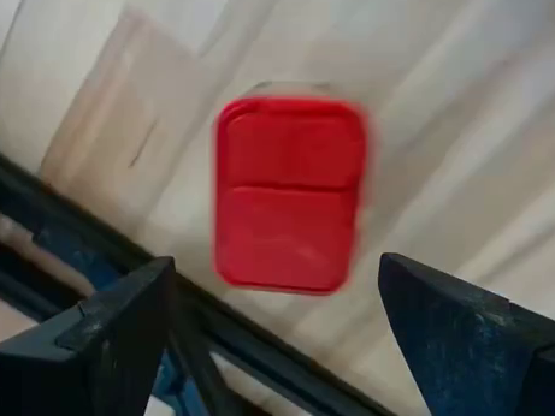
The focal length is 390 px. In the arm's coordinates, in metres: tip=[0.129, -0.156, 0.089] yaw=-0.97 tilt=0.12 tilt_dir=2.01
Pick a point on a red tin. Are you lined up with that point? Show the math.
Red tin: at (288, 194)
Spot straight below the gripper: (274, 232)
Error right in the picture ≈ 0.004 m
Error up in the picture ≈ 0.014 m
Picture right, in the arm's axes = (cos(yaw), sin(yaw)) = (cos(-0.97), sin(-0.97)) = (0.565, -0.825)
Picture up, in the arm's axes = (-sin(yaw), cos(yaw)) = (0.825, 0.565)
Move = error right · picture right + error up · picture up = 0.004 · (0.565, -0.825) + 0.014 · (0.825, 0.565) = (0.014, 0.005) m
Target = tip + move = (0.129, -0.156) + (0.014, 0.005) = (0.143, -0.151) m
Length of the move = √(0.014² + 0.005²) = 0.015 m
Lined up (within 0.02 m)? 0.015 < 0.02, so yes
